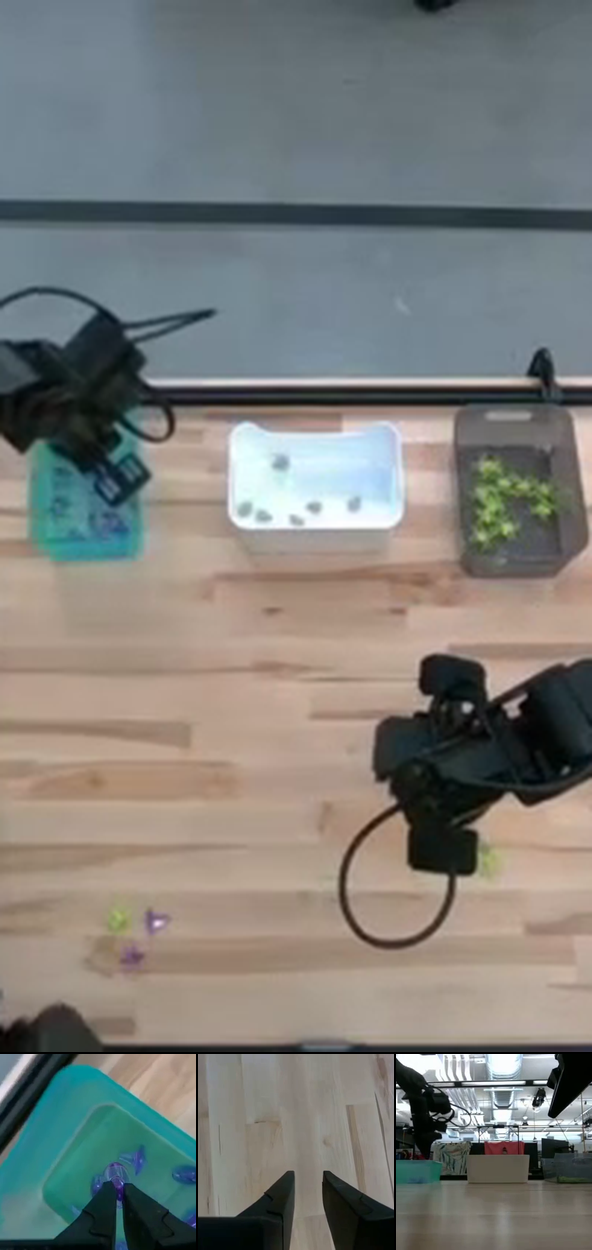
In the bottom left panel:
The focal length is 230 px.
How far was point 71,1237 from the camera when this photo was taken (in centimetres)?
5.8

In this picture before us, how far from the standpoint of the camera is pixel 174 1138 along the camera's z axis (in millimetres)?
175

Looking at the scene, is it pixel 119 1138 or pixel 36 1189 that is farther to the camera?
pixel 36 1189

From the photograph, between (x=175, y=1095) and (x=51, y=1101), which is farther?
(x=51, y=1101)

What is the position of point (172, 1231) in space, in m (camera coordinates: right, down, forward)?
(0.021, 0.022, 0.061)

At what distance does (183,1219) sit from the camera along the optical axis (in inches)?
6.92

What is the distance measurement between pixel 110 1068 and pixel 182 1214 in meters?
0.131

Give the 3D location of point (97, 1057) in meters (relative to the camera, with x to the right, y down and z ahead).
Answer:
(-0.001, -0.079, 0.187)

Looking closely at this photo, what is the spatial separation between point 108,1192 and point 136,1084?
0.378 feet

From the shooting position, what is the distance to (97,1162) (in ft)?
0.627

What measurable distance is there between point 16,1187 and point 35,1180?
2.1 centimetres

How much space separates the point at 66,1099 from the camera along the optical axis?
0.194 metres

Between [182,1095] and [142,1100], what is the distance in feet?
0.099

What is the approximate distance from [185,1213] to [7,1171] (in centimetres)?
16.2

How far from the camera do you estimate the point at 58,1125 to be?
198 mm

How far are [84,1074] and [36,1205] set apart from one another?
0.407 ft

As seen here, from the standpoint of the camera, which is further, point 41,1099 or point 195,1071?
point 41,1099

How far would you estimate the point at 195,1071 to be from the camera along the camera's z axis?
169 mm

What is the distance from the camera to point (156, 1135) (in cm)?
17.8

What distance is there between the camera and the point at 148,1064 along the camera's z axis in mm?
177

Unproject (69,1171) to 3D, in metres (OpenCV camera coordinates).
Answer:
(-0.025, 0.018, 0.198)
